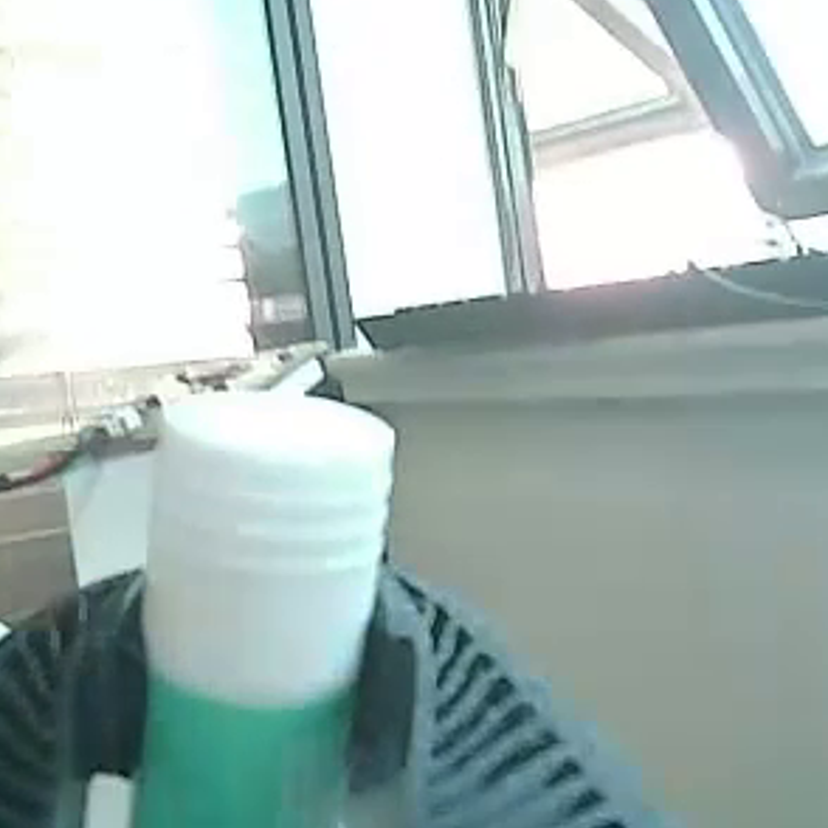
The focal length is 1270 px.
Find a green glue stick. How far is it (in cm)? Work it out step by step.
Pixel: (271, 480)
Opposite edges: (147, 710), (352, 726)
Apparent span = sqrt((352 - 147)^2 + (726 - 710)^2) = 206 px
Real span: about 1.9 cm
Depth = focal length * real span / apparent span = 1270 * 1.9 / 206 = 11.7 cm
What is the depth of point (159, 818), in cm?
11.8
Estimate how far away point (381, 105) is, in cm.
74.2
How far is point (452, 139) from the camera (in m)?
0.766
